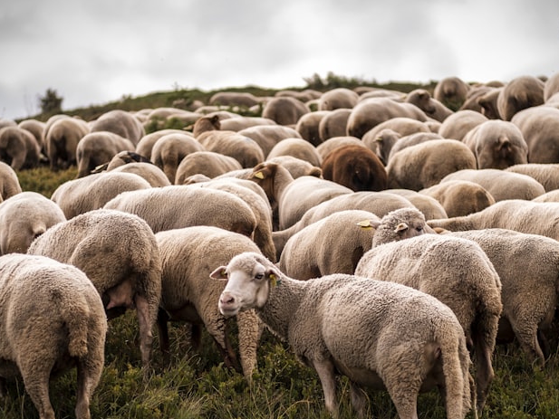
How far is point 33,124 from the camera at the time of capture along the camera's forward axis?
25.8 metres

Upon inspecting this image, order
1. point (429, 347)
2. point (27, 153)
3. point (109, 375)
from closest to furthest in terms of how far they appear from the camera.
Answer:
point (429, 347), point (109, 375), point (27, 153)

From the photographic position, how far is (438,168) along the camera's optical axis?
14912 mm

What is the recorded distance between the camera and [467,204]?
1158 centimetres

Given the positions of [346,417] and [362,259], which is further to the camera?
[362,259]

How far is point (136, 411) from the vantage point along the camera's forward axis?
265 inches

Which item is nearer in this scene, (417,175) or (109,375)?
(109,375)

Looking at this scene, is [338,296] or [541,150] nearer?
[338,296]

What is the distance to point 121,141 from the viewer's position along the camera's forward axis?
64.4ft

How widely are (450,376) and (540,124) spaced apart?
448 inches

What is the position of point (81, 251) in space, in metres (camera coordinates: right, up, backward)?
(-1.86, -0.39, -7.68)

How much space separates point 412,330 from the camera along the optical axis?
5.77 m

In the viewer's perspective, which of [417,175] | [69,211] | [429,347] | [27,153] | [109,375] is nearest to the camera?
[429,347]

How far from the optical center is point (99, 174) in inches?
510

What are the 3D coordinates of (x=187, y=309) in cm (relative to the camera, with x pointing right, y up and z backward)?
(-91, -100, -813)

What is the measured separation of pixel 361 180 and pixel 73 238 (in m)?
7.71

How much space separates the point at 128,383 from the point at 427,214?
5.32m

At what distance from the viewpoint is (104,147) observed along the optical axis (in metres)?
18.8

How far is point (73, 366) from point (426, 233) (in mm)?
3382

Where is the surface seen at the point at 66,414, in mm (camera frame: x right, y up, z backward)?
(-1742, -1683, -6707)

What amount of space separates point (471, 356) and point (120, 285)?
3541 millimetres

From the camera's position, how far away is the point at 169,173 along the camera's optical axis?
16.5 m

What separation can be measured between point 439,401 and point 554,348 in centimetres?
221
